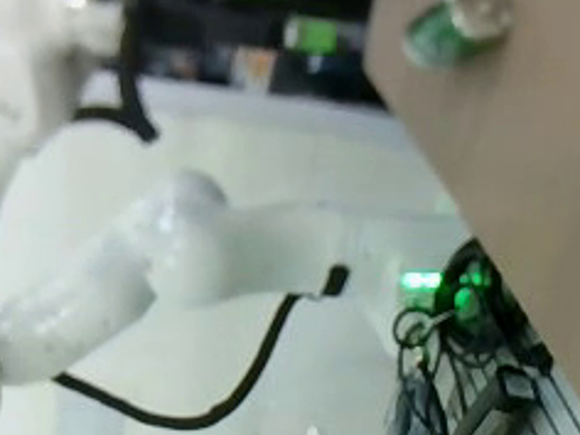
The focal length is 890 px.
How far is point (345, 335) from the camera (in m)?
2.170
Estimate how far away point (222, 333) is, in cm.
210.4
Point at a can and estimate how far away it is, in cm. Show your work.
Location: (465, 23)
Endpoints: (439, 4), (481, 53)
Span in pixels = sqrt((481 - 439)^2 + (53 - 4)^2) = 65 px
Real span: about 5.3 cm
Distance = focal length * real span / span in pixels = 890 * 5.3 / 65 = 72.6 cm
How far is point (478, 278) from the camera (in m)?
1.034
